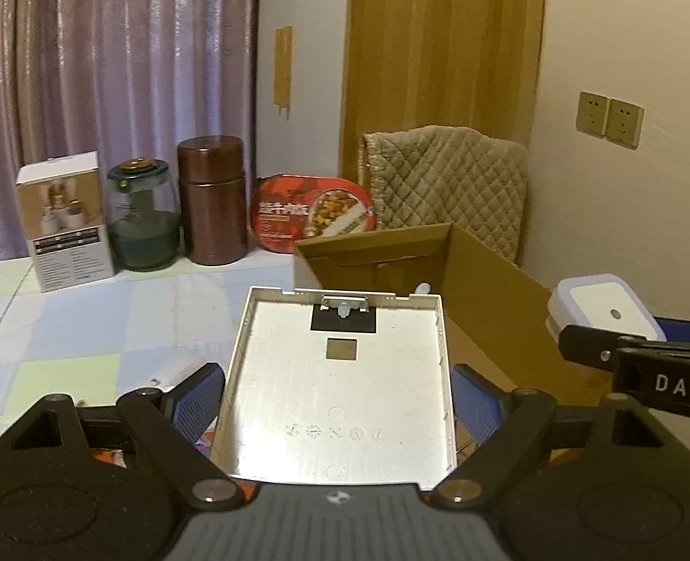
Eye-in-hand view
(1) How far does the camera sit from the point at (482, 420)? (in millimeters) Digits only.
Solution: 111
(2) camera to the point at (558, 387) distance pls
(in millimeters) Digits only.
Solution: 389
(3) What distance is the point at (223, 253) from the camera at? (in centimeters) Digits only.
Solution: 65.6
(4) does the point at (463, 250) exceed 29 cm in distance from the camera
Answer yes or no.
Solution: Yes.
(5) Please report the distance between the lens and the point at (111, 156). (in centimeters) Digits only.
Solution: 130.1
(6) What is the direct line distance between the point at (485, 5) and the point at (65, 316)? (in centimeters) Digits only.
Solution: 96.2
